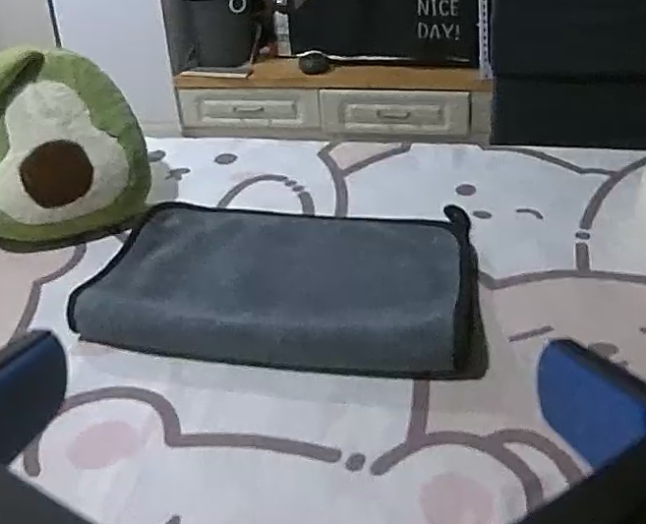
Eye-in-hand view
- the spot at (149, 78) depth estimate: 2.44 metres
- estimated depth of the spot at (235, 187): 0.74 metres
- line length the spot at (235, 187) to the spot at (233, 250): 0.13 metres
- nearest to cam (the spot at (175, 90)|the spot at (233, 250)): the spot at (233, 250)
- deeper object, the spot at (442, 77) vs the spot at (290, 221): the spot at (442, 77)
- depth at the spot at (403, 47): 2.28 metres
